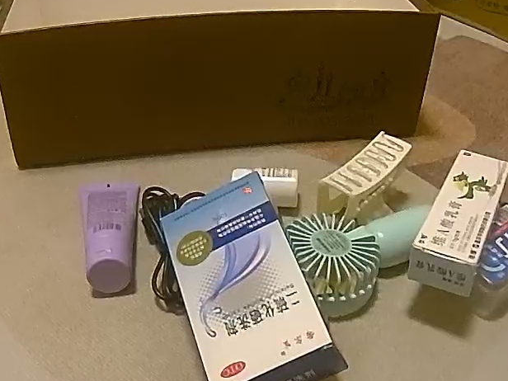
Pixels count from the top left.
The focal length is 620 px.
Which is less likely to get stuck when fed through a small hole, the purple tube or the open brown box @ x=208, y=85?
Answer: the purple tube
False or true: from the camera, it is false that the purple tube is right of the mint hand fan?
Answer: true
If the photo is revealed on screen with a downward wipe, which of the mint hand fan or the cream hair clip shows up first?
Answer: the cream hair clip
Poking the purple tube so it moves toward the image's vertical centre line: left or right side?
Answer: left
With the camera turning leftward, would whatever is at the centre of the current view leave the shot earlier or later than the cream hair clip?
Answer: later
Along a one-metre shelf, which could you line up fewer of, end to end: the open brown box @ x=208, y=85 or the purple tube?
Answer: the open brown box
